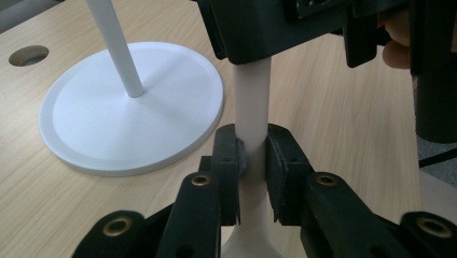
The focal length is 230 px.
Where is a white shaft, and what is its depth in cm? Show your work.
Position in the image: (121, 57)
Opposite edges: (108, 50), (125, 43)
Size in the image = √((125 − 108)² + (50 − 43)²) = 18 px
Actual size ≈ 1.7 cm
Distance from the camera = focal length × actual size / size in the image = 230 × 1.7 / 18 = 21.7 cm
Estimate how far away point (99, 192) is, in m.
0.218
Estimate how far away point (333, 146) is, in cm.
25.6
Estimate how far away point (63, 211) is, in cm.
20.7
